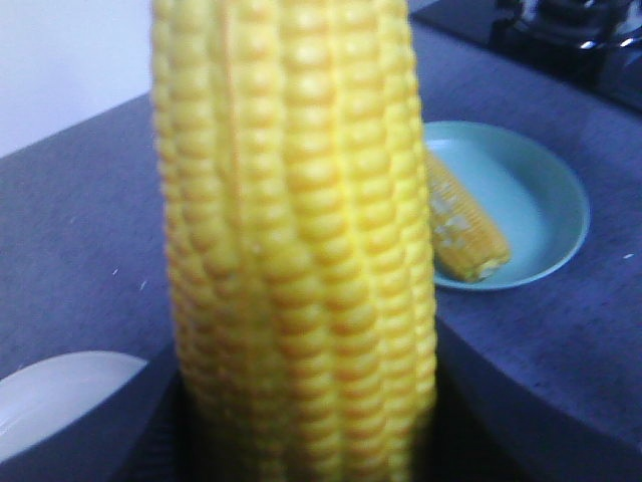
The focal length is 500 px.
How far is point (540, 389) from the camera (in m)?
0.343
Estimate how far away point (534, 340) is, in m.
0.365
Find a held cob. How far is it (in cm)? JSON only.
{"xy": [295, 251], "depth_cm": 7.7}
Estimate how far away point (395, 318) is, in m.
0.084
